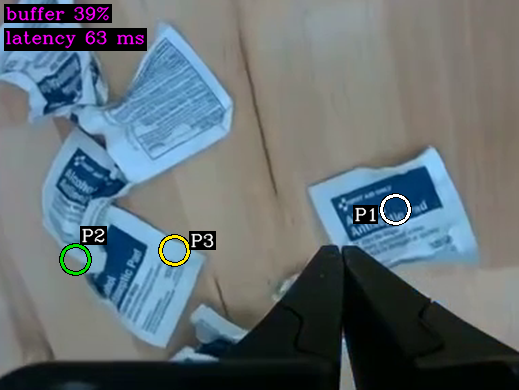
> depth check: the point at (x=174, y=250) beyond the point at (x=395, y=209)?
yep
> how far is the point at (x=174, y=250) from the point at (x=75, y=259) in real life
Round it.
2 inches
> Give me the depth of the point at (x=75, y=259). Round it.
8 inches
